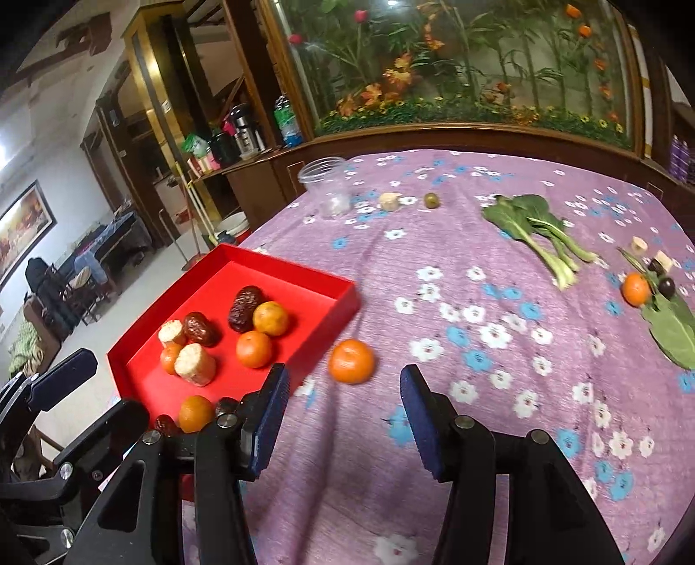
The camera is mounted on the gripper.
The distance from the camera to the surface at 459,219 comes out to 32 cm.
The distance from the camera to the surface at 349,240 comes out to 35 cm.
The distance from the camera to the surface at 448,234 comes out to 31 cm.
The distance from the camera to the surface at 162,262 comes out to 268 cm.
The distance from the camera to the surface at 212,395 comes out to 21 cm.
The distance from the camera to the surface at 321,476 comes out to 15 cm.
